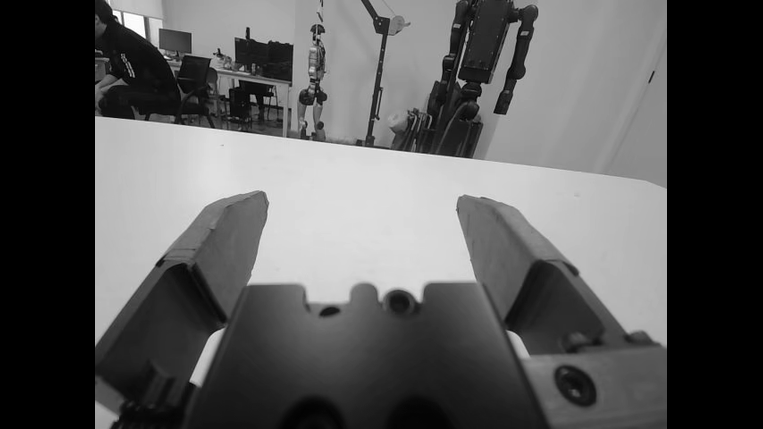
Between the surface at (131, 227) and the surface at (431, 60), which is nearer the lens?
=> the surface at (131, 227)
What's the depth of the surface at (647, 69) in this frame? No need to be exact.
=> approximately 2.3 m
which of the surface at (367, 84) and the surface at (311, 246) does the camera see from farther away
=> the surface at (367, 84)
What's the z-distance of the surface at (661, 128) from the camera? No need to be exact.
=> approximately 2.2 m
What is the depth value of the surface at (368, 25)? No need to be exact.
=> approximately 2.8 m
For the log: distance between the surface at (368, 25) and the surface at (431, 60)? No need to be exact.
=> approximately 0.8 m
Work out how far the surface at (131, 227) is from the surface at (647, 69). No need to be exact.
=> approximately 3.8 m
